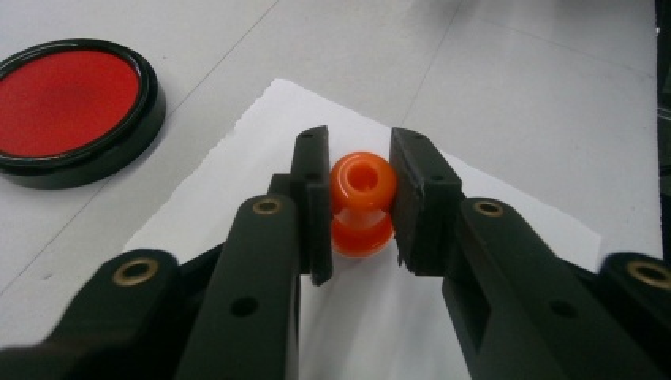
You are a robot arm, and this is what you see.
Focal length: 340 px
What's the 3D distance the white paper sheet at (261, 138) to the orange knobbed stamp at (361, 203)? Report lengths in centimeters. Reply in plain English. The real-world distance between the white paper sheet at (261, 138) and the orange knobbed stamp at (361, 203) is approximately 6.6 centimeters.
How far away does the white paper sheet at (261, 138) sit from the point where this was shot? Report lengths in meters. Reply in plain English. The distance from the camera to the white paper sheet at (261, 138) is 0.143 meters.
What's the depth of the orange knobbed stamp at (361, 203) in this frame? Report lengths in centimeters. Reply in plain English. Measured from the camera, the orange knobbed stamp at (361, 203) is 9.5 centimeters away.
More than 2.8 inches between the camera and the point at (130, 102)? Yes
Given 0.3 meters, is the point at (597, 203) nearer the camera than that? Yes
